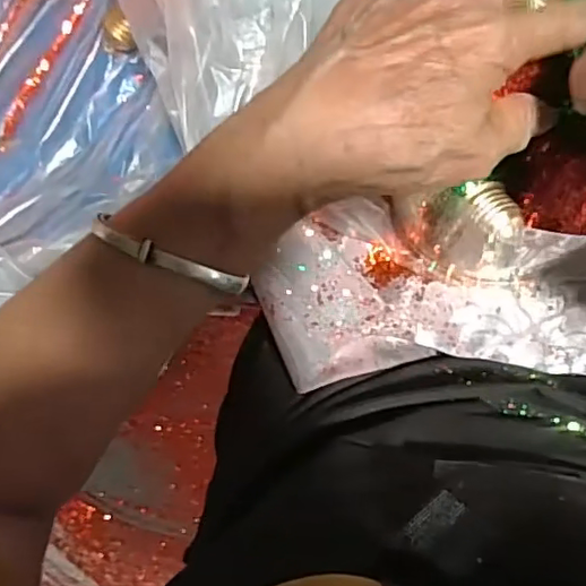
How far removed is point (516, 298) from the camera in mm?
396

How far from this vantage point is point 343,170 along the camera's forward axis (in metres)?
0.220

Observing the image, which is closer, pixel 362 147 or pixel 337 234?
pixel 362 147

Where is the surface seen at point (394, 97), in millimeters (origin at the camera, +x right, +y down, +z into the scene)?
(34, -64, 219)

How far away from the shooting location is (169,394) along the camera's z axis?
1.164 metres

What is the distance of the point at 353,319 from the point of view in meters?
0.394

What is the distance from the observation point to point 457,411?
359 mm

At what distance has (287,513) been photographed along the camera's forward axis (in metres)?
0.305

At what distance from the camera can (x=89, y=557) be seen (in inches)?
44.49

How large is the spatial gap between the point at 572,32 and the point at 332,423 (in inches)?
8.81

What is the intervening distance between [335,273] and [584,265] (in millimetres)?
151

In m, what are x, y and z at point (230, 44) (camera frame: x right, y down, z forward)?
(-0.032, -0.128, 0.348)

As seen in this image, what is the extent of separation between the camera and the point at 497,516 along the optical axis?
0.238 m

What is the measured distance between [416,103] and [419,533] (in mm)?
151

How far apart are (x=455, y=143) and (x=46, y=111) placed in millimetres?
318

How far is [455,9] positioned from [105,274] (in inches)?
5.94

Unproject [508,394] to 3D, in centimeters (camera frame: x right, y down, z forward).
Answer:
(12.1, 5.7, 36.3)

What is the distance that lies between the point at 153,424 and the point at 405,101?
40.15 inches

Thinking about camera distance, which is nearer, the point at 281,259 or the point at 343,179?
the point at 343,179

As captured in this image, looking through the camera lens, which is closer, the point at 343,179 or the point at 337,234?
the point at 343,179

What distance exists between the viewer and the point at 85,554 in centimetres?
112.9
